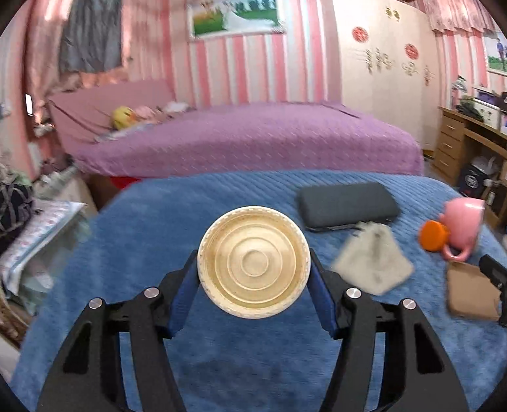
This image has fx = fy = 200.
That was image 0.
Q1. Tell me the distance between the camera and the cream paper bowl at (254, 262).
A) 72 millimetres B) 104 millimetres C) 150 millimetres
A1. B)

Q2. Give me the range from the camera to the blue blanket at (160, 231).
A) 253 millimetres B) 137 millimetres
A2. A)

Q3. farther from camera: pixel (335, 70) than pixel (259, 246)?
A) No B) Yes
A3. B)

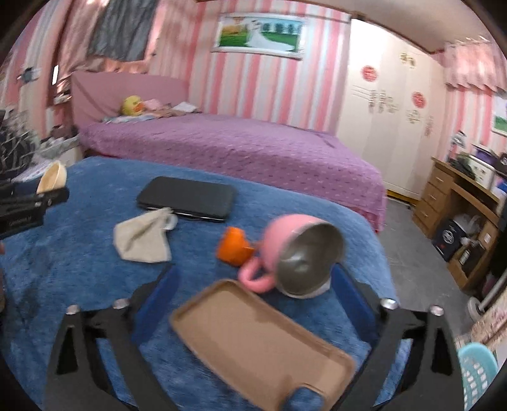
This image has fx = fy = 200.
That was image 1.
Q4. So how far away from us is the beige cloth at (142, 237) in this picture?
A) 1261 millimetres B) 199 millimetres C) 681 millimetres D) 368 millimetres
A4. B)

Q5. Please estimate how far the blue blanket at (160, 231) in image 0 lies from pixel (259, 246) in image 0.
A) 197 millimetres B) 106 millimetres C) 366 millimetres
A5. A)

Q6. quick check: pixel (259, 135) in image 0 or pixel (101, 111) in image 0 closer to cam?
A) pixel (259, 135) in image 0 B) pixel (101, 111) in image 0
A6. A)

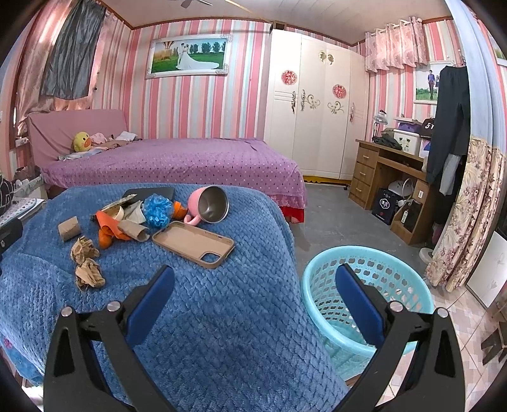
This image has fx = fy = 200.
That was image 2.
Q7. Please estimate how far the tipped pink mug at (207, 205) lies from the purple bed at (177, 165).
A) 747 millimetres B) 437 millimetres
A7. A)

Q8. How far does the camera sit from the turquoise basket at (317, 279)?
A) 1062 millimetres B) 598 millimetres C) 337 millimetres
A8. C)

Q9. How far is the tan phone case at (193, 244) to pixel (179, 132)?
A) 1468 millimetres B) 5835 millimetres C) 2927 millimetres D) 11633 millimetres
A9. C)

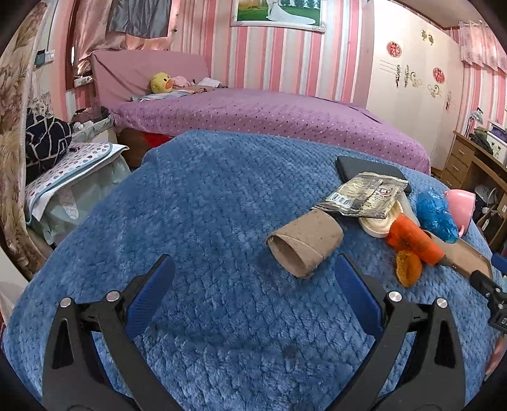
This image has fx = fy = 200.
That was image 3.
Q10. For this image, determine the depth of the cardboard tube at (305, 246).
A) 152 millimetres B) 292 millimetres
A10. A)

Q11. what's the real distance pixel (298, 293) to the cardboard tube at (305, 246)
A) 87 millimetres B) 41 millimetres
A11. B)

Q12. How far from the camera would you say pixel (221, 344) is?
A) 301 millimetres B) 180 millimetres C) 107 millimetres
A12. C)

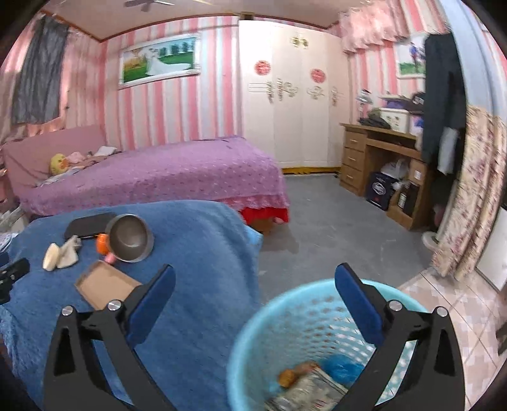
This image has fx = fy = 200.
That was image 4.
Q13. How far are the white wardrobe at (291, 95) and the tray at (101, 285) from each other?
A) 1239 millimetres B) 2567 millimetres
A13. B)

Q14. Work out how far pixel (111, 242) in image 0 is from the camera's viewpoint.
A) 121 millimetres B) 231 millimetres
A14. B)

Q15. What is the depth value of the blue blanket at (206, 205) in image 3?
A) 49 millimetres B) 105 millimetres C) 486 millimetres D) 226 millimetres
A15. D)

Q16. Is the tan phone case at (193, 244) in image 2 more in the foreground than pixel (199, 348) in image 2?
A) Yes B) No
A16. B)

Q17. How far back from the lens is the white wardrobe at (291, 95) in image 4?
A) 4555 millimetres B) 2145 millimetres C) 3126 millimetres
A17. B)

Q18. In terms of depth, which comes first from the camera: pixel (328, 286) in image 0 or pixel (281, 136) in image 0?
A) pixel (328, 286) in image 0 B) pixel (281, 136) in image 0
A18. A)

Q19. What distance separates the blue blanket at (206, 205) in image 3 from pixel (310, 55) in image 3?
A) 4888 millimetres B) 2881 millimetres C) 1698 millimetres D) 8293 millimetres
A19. B)

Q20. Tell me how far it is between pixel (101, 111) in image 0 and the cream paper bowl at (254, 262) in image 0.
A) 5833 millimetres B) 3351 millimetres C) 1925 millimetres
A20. C)

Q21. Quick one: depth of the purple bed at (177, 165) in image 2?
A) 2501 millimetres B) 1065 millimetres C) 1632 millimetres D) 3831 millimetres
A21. B)

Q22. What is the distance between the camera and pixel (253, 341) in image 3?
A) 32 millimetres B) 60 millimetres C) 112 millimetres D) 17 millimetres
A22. C)

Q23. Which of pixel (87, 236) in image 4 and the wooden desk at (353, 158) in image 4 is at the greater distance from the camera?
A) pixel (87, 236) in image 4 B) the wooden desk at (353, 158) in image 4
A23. B)

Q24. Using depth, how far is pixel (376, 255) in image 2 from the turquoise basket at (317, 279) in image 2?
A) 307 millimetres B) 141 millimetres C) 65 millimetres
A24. B)

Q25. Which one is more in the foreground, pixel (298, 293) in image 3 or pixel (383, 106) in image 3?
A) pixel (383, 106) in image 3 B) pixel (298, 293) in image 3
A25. B)

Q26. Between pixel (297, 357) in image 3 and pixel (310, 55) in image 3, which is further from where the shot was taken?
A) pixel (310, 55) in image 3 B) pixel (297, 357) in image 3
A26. A)

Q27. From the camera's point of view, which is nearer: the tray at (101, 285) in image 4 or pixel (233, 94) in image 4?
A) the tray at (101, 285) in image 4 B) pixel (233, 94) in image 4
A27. A)

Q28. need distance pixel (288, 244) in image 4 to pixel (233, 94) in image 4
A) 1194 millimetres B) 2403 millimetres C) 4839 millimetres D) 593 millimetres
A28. B)

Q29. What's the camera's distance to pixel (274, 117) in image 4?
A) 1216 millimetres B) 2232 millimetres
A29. B)

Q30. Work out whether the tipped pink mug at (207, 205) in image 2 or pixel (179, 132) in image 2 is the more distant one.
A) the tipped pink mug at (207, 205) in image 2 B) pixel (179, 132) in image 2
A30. B)

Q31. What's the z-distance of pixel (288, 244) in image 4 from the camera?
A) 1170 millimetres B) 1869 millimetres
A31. A)

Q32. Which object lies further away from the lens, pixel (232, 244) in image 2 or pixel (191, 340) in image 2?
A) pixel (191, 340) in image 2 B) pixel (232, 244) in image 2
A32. B)

